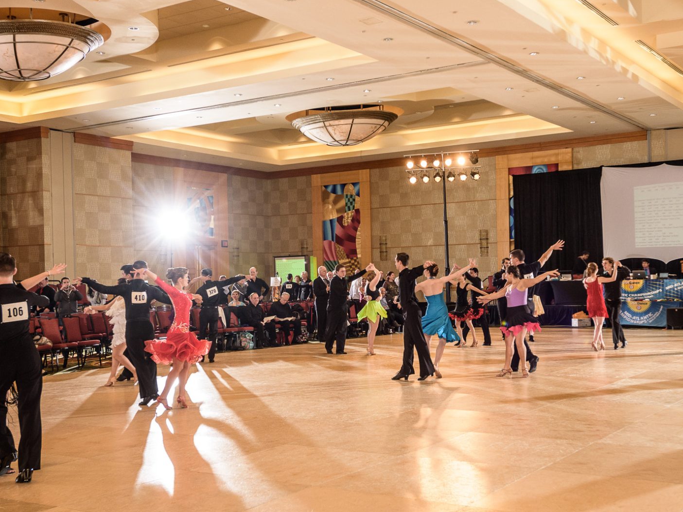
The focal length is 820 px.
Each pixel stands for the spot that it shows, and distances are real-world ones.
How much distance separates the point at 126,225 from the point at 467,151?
28.8 feet

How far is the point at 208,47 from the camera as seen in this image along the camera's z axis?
13.3 meters

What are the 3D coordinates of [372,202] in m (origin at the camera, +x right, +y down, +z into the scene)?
(0.90, -1.50, 23.18)

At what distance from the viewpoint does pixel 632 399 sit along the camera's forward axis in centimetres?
814

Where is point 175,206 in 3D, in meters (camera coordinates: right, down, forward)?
(-4.37, -1.31, 21.93)

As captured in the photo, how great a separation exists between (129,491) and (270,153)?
18177 millimetres

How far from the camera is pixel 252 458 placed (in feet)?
20.1

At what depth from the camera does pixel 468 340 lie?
15.1 m

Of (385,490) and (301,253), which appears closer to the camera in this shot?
(385,490)

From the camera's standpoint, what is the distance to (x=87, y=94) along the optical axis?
615 inches

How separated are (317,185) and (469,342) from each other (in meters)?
10.4

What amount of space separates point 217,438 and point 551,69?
859 centimetres

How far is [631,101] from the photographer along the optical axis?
15.4 metres

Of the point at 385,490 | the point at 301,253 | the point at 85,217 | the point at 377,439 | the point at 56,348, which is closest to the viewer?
the point at 385,490

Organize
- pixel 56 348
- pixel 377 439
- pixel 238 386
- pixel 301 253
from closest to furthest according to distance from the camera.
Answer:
pixel 377 439 < pixel 238 386 < pixel 56 348 < pixel 301 253

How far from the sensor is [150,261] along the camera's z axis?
846 inches

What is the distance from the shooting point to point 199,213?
22.5 metres

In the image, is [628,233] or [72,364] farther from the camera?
[628,233]

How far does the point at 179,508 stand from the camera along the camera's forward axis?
4.89m

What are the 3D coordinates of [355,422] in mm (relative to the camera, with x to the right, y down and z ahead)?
(132, 1524, 7407)

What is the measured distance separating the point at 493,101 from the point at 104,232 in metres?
8.70

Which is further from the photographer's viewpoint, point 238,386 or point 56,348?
point 56,348

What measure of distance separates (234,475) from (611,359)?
773cm
